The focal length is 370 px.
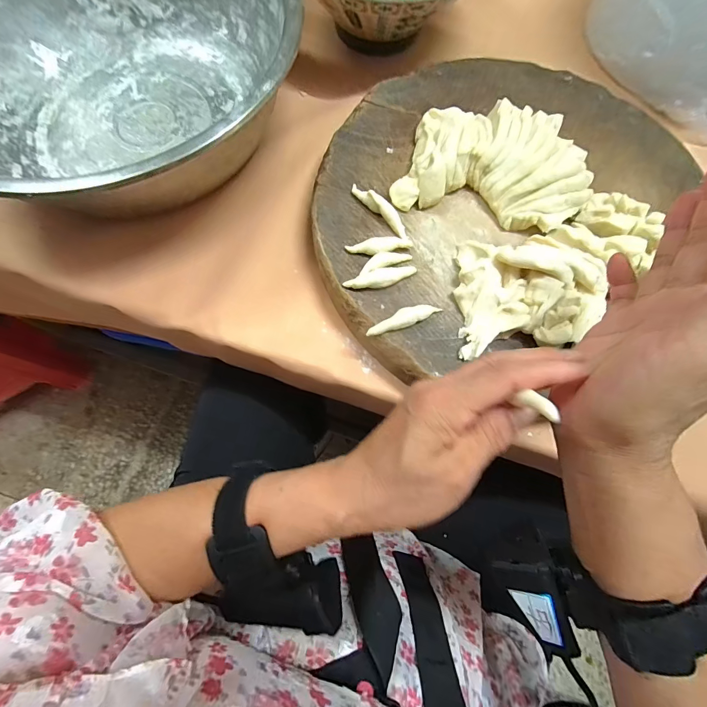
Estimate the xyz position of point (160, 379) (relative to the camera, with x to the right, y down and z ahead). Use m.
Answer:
(-0.544, 0.073, 1.032)

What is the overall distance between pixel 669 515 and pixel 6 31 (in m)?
0.667

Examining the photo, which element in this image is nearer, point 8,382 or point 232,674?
point 232,674

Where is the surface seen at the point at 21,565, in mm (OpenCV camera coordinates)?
(-177, 113, 195)

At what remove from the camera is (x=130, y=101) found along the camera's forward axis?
1.309 ft

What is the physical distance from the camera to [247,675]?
7.15 inches

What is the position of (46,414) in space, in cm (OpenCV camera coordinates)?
(-84.4, 16.9, 100.5)

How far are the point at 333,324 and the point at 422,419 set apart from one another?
166mm

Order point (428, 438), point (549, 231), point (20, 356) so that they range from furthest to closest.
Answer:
point (20, 356), point (549, 231), point (428, 438)

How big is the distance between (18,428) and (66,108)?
93.9 cm

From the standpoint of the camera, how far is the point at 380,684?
0.227m

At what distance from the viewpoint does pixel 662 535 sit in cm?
17.0

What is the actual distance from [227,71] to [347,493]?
46.6 cm

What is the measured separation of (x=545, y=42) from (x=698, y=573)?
553 mm

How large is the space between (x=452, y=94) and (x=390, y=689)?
48.9 centimetres

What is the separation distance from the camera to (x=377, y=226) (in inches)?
12.38

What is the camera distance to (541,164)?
298 millimetres

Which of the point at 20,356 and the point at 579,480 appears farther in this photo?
the point at 20,356

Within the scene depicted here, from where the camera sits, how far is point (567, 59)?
16.97 inches

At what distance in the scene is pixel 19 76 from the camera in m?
0.380

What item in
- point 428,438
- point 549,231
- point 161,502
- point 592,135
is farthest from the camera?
point 592,135

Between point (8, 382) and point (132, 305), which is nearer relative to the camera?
point (132, 305)

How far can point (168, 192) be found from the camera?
301mm
